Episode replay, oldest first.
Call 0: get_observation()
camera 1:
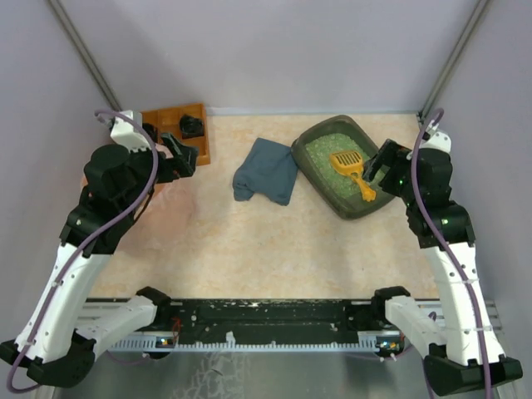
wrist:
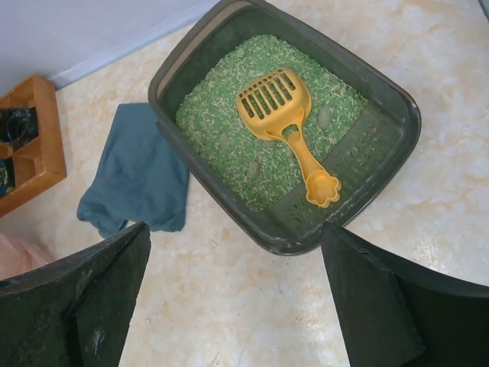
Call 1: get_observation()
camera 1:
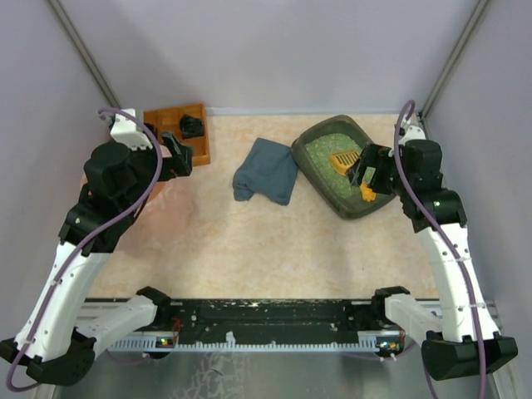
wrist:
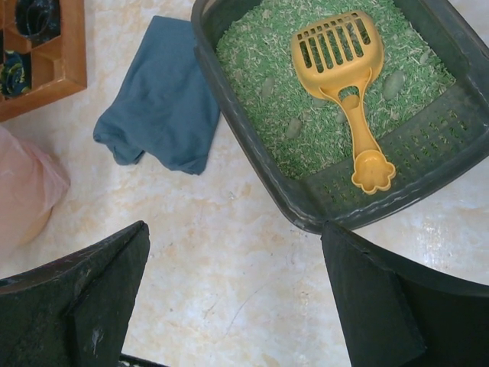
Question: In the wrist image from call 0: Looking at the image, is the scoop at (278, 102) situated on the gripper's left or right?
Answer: The answer is right.

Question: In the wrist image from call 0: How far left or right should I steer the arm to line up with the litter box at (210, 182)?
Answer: Approximately 41mm left.

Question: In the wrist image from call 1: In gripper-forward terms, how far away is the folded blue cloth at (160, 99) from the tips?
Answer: About 329mm, forward only.

